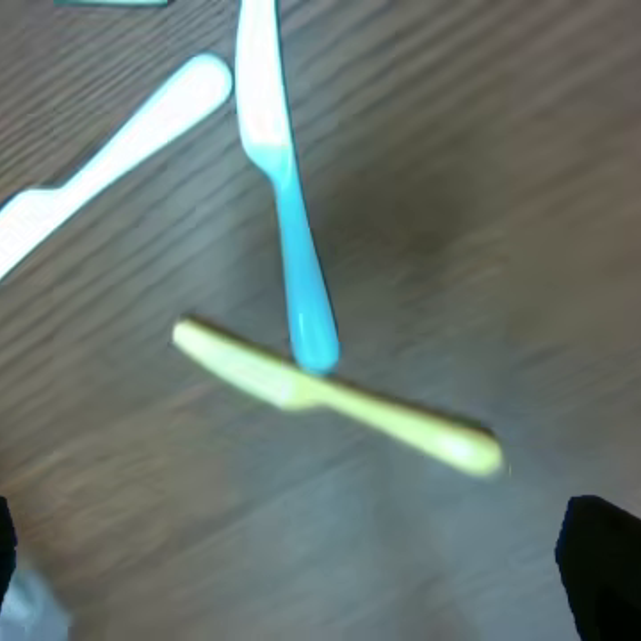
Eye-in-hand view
Input: Which way is the pale plastic knife @ (193,95) from the fingertips, left or right, and how far? Measure in cm. Number only. Positive means right.
Output: -3.7
Input: distance gripper fingertips→the yellow utensil @ (456,442)? Measure in cm. Number only.
Output: 22.0
